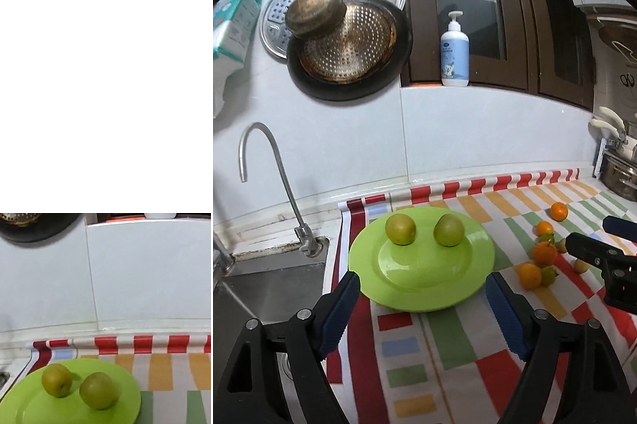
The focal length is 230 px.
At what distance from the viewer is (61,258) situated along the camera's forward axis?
1.350 feet

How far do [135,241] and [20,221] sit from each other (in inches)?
7.97

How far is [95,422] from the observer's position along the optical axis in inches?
10.70

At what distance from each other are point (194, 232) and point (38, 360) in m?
0.39

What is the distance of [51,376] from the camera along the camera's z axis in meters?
0.32

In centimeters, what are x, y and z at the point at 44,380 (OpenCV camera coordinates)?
(-9.4, 8.8, 32.3)

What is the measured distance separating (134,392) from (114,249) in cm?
24.3

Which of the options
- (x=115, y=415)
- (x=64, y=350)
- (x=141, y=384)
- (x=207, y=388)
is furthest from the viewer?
(x=64, y=350)

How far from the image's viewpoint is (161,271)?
386 millimetres

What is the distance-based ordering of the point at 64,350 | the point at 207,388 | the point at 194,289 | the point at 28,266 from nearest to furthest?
the point at 207,388 → the point at 194,289 → the point at 28,266 → the point at 64,350

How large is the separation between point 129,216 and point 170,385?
32.4cm

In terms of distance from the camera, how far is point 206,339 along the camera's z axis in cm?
38.4

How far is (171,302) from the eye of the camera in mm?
403

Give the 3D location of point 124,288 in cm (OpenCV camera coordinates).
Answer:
(3.2, -5.5, 41.2)

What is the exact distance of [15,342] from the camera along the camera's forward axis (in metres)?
0.49

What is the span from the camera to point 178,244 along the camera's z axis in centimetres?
36.3

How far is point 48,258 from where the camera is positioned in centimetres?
41.6

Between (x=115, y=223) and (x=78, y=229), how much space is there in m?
0.07

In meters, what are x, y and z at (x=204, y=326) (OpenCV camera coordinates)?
(0.186, 0.010, 0.404)

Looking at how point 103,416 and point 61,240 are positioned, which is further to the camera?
point 61,240

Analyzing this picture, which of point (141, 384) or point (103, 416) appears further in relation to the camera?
point (141, 384)

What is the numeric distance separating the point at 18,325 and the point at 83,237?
235 mm

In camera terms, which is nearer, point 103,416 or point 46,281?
point 103,416
